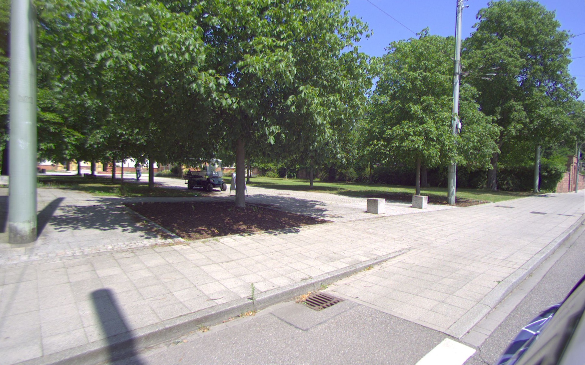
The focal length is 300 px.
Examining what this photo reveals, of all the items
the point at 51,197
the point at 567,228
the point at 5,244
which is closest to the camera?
the point at 5,244

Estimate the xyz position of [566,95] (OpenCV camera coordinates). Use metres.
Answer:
(20.89, -6.04, 22.77)

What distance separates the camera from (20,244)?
486 centimetres

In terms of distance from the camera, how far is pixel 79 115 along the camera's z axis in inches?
514

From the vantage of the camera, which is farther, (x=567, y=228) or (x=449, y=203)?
(x=449, y=203)

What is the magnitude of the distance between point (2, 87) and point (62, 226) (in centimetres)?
1506

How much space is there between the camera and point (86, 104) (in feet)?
21.0

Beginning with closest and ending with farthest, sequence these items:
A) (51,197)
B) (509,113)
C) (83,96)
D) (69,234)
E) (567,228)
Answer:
(69,234), (83,96), (567,228), (51,197), (509,113)

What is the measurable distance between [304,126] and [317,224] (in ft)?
8.12

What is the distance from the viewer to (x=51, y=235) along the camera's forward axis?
5.37 m

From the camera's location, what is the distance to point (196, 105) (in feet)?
22.0

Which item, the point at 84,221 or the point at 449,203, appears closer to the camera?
the point at 84,221

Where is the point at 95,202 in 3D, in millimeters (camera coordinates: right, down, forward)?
(-5826, 680, 9129)

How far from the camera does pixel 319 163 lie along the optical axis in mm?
11236

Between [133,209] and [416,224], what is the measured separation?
789 cm

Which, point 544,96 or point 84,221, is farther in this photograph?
point 544,96

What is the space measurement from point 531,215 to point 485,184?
2033cm

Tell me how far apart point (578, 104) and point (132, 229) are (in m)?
27.0

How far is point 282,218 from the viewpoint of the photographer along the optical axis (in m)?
8.48

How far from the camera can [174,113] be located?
294 inches

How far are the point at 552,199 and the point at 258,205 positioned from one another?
61.5 feet

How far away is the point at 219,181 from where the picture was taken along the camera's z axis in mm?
17635

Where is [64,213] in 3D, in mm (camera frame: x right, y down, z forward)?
(-5309, 788, 7150)
